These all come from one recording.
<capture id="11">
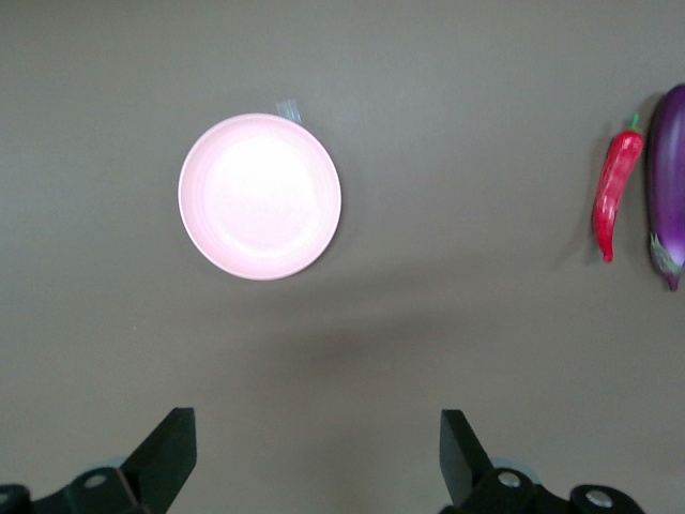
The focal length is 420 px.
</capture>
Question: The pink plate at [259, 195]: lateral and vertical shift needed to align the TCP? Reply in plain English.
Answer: Shift it 9.7 centimetres left and 11.3 centimetres up.

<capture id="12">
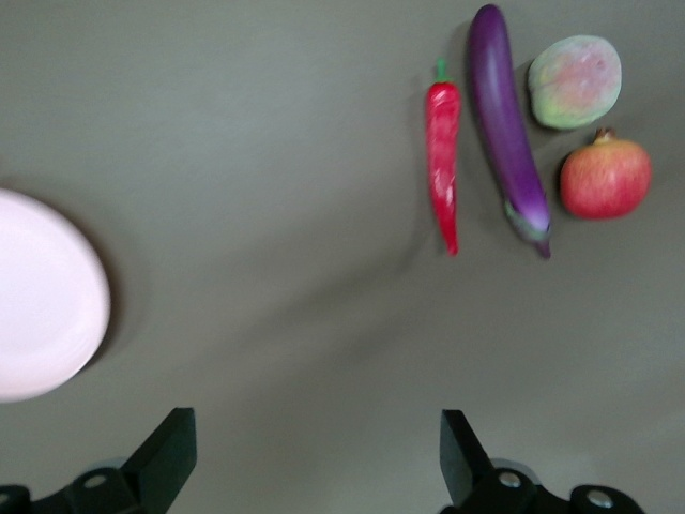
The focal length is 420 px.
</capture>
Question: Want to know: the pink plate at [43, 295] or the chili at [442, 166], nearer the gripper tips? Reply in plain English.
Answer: The chili, it's closer.

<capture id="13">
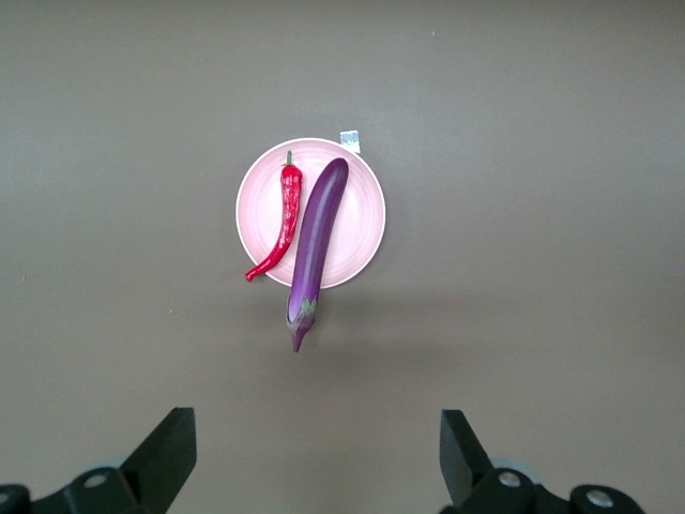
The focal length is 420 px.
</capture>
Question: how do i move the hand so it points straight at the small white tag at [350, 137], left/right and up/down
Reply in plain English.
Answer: Slide 1.6 centimetres right and 19.2 centimetres up.

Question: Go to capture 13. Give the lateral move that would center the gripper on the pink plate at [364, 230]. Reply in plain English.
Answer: My estimate is 3.4 centimetres right.

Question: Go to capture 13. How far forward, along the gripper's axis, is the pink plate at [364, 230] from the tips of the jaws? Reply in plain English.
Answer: I'd say 39.6 centimetres.

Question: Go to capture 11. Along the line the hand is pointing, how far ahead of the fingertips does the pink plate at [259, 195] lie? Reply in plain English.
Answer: 36.2 centimetres or so.

